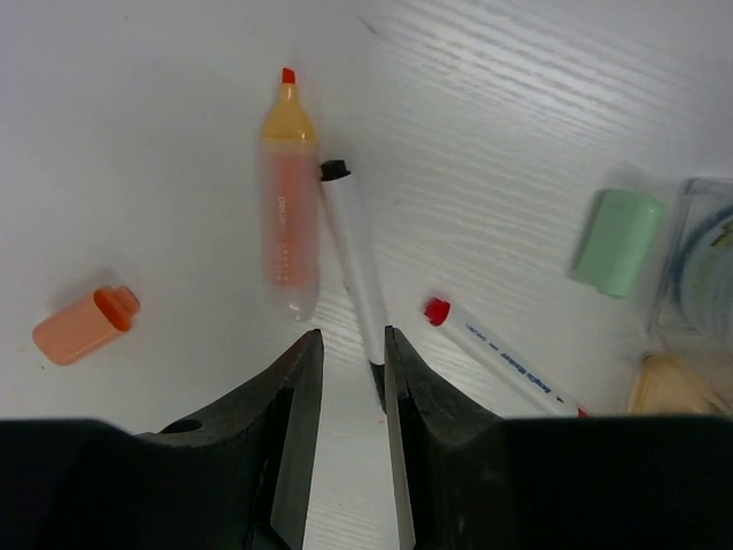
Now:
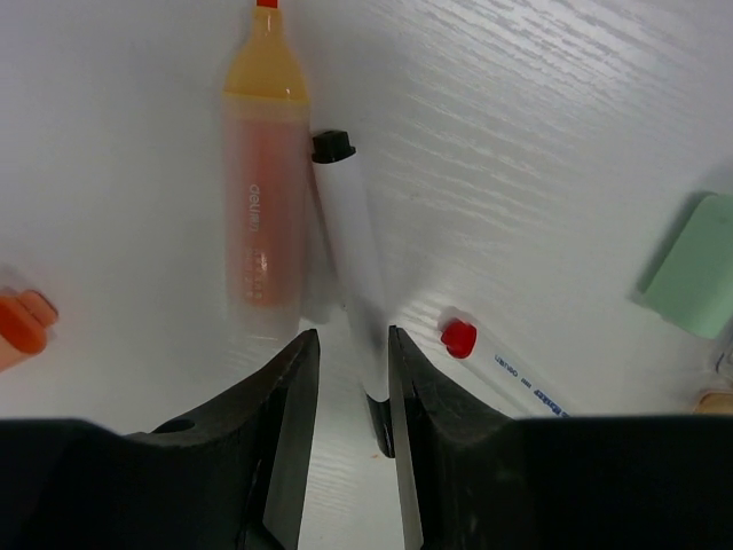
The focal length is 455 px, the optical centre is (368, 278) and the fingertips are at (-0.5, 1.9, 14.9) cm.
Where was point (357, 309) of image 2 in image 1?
[357, 291]
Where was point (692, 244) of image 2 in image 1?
[602, 227]
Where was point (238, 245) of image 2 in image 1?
[271, 241]
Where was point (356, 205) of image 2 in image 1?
[352, 210]
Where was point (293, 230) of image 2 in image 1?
[309, 229]
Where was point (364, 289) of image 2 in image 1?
[361, 275]
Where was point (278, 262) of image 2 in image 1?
[300, 254]
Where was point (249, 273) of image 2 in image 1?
[278, 262]
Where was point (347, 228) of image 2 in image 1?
[347, 226]
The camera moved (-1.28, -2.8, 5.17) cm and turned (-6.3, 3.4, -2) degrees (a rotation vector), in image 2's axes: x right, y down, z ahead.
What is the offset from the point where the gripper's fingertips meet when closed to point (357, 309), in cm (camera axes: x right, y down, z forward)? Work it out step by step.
In image 1: (357, 291)
Lens distortion: small
With the camera's turn undone = (357, 291) rotated by (6.3, -3.4, 2) degrees = (330, 240)
Shift in y = 240 − 309 = -69 px
Pixels from centre = 240 − 278 = -38 px
Depth = (focal length × move down − pixels from centre × move ahead) / shift = (455 × (-2.8) − (-38) × 5.17) / (-69) = (-1274 − (-196.46)) / (-69) = -1077.54 / (-69) = 15.6 cm
Right of the camera = (x − centre x) × depth / focal length = (357 − 368) × 15.6 / 455 = -0.4 cm
Down from the camera = (y − centre y) × depth / focal length = (309 − 278) × 15.6 / 455 = 1.1 cm
From the fingertips = (right, down, depth) − fingertips = (-0.4, 1.1, 15.6) − (-0.5, 1.9, 14.9) = (0.1, -0.8, 0.7) cm
Between the fingers? maybe
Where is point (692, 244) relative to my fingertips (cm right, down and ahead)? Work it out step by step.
In image 1: (602, 227)
Lens distortion: small
With the camera's turn undone = (602, 227) rotated by (6.3, -3.4, 2) degrees = (575, 185)
Shift in x = 575 − 692 = -117 px
Pixels from centre = 575 − 368 = 207 px
Depth = (focal length × move right − pixels from centre × move ahead) / shift = (455 × (-1.28) − 207 × 5.17) / (-117) = (-582.4 − 1070.19) / (-117) = -1652.59 / (-117) = 14.1 cm
Right of the camera ≈ 10.2 cm
Down from the camera ≈ -1.1 cm
From the fingertips = (right, down, depth) − fingertips = (10.2, -1.1, 14.1) − (-0.5, 1.9, 14.9) = (10.7, -3.0, -0.8) cm
Between the fingers? no
